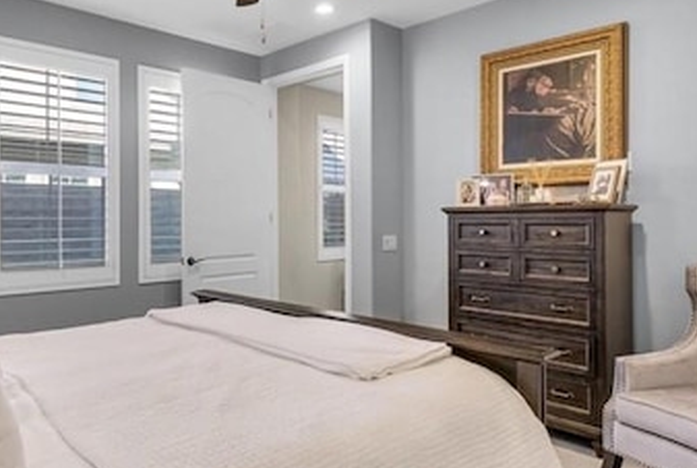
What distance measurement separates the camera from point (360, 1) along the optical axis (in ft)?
12.4

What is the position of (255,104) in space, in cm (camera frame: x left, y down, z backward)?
(80, -109, -458)

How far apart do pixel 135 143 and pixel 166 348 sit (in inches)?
95.3

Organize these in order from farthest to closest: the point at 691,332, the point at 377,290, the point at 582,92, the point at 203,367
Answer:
the point at 377,290 > the point at 582,92 > the point at 691,332 > the point at 203,367

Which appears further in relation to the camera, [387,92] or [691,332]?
[387,92]

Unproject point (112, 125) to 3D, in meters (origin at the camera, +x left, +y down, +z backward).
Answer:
(1.73, -0.79, -3.84)

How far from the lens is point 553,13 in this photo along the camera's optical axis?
366 centimetres

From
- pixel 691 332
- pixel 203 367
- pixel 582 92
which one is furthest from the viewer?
pixel 582 92

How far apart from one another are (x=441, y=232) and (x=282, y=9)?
197 centimetres

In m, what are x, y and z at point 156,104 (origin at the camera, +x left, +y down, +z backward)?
(1.49, -1.00, -4.10)

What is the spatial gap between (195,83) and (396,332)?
2.80 meters

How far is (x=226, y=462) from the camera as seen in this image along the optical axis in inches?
44.9

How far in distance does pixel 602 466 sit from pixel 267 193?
9.83 ft

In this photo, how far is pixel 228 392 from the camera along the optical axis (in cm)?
156

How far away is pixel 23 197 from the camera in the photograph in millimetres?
3427

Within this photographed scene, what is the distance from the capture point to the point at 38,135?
3.47 meters

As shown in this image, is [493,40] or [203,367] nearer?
[203,367]

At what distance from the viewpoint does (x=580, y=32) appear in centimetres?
356

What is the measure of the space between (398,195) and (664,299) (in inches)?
72.0

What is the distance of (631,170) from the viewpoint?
3430 millimetres

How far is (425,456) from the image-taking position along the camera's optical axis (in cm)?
143

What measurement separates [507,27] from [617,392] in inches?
93.6
